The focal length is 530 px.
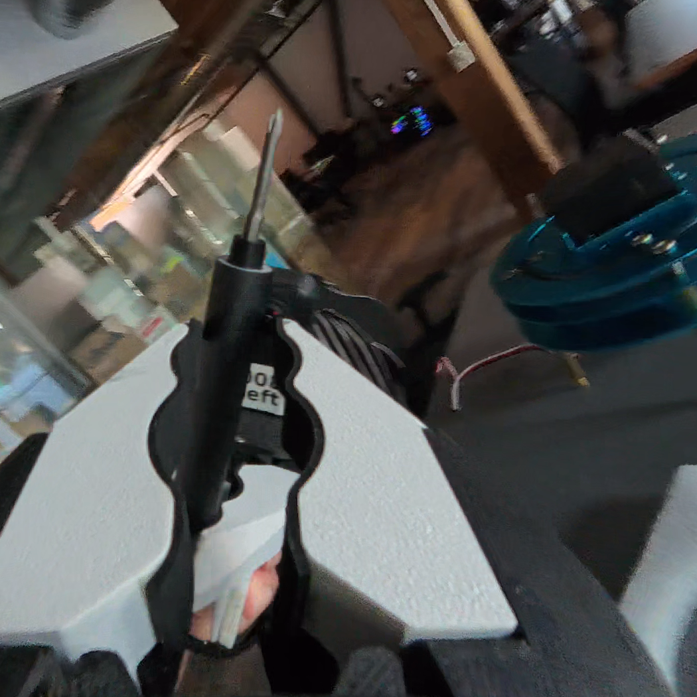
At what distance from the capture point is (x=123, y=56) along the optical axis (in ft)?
10.552

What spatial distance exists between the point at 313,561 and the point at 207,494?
0.101m

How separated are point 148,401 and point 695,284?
0.209m

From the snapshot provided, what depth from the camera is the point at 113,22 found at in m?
3.190

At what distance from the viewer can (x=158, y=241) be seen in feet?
9.769

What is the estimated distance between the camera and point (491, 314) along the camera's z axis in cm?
43.5

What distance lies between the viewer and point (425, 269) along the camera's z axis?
13.762ft

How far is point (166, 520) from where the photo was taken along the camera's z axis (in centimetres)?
7.3

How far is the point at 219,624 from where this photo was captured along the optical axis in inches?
6.87

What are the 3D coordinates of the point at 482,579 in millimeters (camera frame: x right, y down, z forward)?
(16, 30, 73)

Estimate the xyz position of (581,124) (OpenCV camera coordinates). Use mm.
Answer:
(934, -937, 2570)

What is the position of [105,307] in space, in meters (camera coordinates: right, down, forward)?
(-1.269, -0.205, 2.559)

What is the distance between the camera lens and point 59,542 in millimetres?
66

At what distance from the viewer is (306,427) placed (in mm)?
99
